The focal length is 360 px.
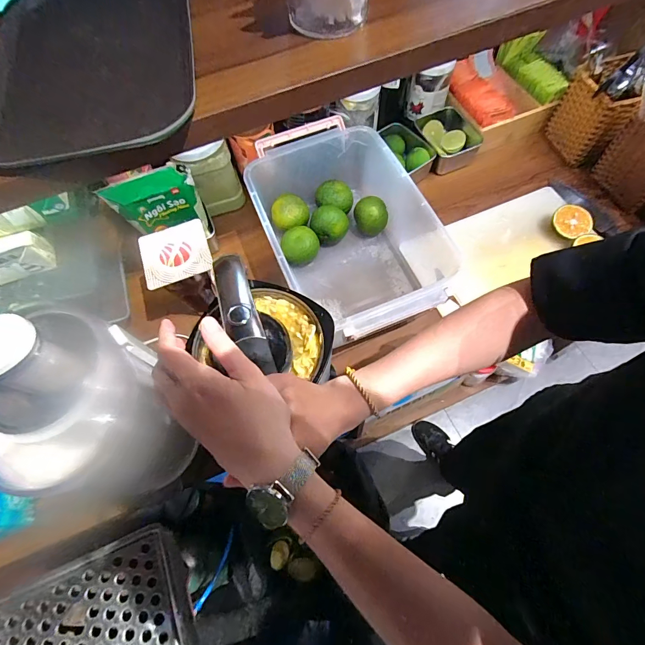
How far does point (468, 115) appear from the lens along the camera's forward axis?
2.508 feet

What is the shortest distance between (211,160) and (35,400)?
46.7cm

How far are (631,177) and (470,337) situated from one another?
0.62 meters

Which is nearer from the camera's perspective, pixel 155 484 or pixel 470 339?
pixel 470 339

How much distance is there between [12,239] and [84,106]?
0.23 meters

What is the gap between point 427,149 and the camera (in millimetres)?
750

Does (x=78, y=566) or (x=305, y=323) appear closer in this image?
(x=78, y=566)

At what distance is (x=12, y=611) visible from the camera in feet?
0.99

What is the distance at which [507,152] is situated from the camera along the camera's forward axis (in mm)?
778

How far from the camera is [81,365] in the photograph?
447 mm

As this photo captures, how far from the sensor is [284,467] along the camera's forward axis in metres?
0.24

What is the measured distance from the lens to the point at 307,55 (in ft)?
1.43

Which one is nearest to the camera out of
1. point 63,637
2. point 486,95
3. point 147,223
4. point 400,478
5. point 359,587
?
point 359,587

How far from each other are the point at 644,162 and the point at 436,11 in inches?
19.02

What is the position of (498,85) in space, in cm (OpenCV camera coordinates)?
(37.6, -50.8, 77.4)

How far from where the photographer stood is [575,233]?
2.155 ft

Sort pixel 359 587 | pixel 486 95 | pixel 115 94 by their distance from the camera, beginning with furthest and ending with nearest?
pixel 486 95 > pixel 115 94 > pixel 359 587

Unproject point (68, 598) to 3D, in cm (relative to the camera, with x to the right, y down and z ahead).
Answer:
(-21.9, 23.7, 31.1)

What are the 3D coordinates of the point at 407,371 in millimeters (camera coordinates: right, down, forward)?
(80, 46, 339)

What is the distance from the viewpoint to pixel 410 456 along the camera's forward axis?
126.7 centimetres

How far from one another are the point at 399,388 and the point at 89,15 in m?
0.61

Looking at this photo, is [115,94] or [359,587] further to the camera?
[115,94]

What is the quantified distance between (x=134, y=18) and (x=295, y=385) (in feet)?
1.71
